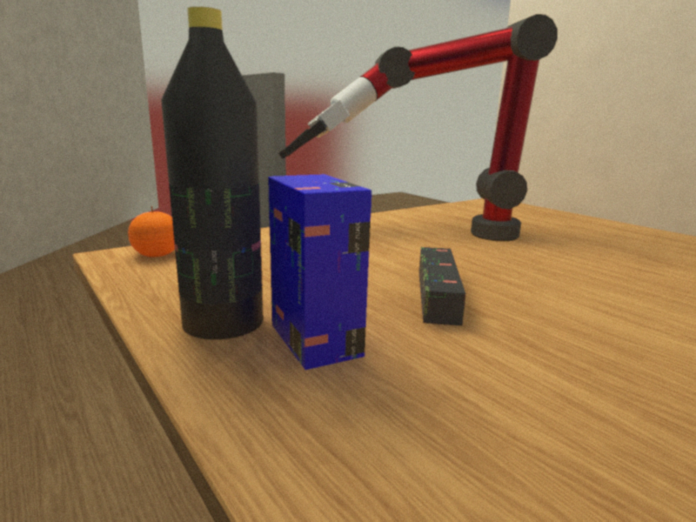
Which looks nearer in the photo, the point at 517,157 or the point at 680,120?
the point at 517,157

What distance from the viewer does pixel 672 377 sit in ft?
1.416

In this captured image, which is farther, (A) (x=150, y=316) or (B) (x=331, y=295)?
(A) (x=150, y=316)

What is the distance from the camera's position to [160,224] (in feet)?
2.291

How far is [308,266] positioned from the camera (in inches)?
15.53

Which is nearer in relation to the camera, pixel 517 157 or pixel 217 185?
pixel 217 185

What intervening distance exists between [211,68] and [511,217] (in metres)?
0.677

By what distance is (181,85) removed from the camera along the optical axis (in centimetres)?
40.9

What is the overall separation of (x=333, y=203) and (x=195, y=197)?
5.41 inches

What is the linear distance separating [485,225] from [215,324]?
580 mm

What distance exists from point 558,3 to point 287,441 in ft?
3.935

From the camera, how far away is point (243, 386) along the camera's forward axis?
0.398 meters

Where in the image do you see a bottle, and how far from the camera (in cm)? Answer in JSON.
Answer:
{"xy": [213, 185], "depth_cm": 42.8}

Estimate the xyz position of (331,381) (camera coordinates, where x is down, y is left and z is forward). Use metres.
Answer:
(0.106, 0.014, 0.409)

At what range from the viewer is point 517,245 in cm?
85.2

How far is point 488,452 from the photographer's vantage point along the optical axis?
328 mm

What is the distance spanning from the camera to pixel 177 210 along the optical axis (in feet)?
1.457

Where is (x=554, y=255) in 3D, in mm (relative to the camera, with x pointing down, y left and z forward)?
(-10, -356, 800)

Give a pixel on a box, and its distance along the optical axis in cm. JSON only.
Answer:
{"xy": [440, 287], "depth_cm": 52.4}
